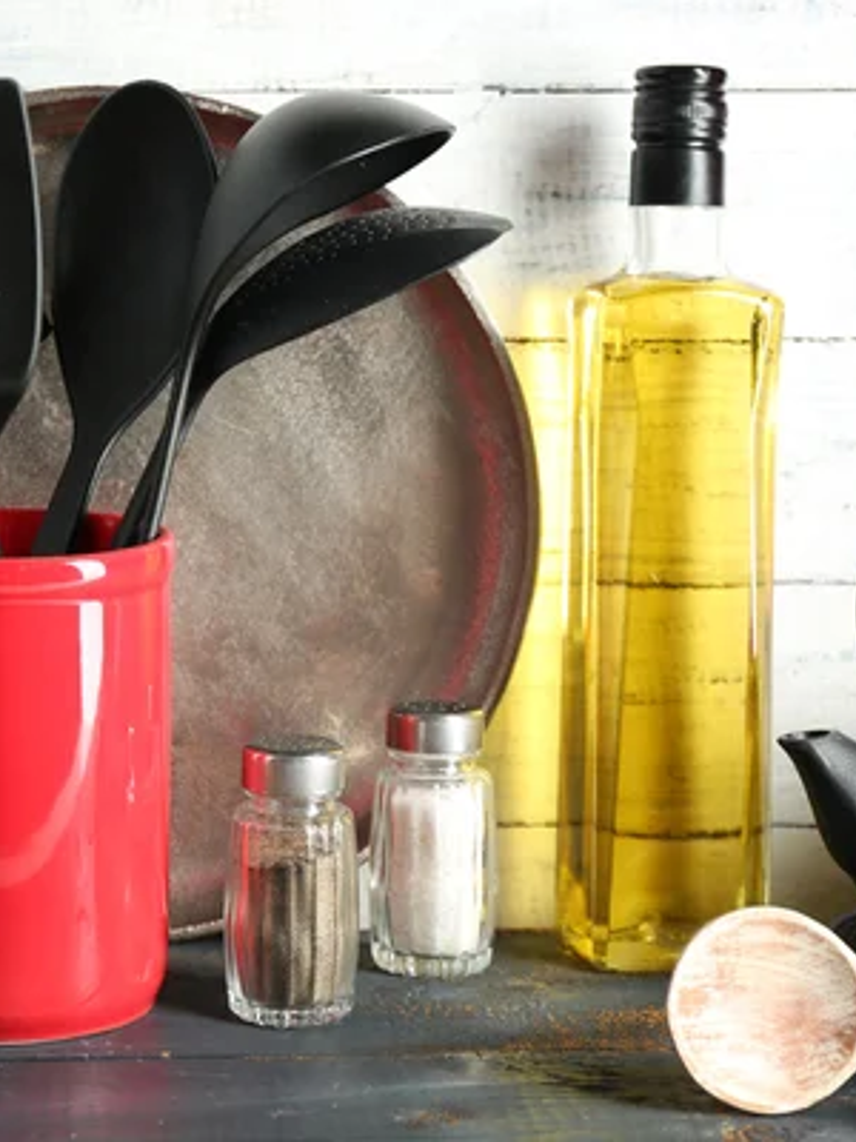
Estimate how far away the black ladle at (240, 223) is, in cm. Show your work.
Edges: (435, 113), (116, 544)
True span across the line of sight ≈ 22.8 cm
Apparent span = √((435 − 116)² + (544 − 113)²) = 536 px
Focal length ≈ 2070 px
Distance from the camera = focal length × true span ÷ apparent span = 2070 × 22.8 ÷ 536 = 88.1 cm
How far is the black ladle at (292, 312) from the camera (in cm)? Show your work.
Edges: (115, 546), (495, 217)
True span across the line of sight ≈ 22.1 cm
Apparent span = √((495 − 115)² + (546 − 217)²) = 503 px
Distance from the camera = focal length × true span ÷ apparent span = 2070 × 22.1 ÷ 503 = 90.9 cm
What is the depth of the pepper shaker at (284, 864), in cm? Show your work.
Edges: (293, 736), (293, 1029)
True span across the line of sight ≈ 13.2 cm
Apparent span = 1029 − 736 = 293 px
Distance from the camera = focal length × true span ÷ apparent span = 2070 × 13.2 ÷ 293 = 93.3 cm
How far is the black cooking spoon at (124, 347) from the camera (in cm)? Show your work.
Edges: (159, 82), (64, 553)
True span across the line of sight ≈ 22.2 cm
Apparent span = √((159 − 64)² + (553 − 82)²) = 480 px
Distance from the camera = focal length × true span ÷ apparent span = 2070 × 22.2 ÷ 480 = 95.7 cm
